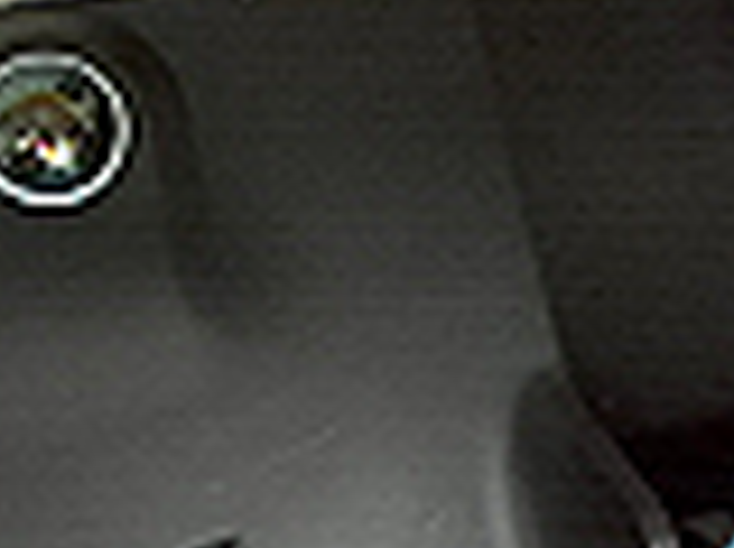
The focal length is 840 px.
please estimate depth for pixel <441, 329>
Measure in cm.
32.0 centimetres
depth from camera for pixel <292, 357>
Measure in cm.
31.0 centimetres
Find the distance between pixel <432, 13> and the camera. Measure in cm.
33.2 centimetres
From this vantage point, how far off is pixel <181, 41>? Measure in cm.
31.2 centimetres
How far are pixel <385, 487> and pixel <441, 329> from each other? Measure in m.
0.061 metres
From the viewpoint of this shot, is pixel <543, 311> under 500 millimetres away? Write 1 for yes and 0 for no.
1
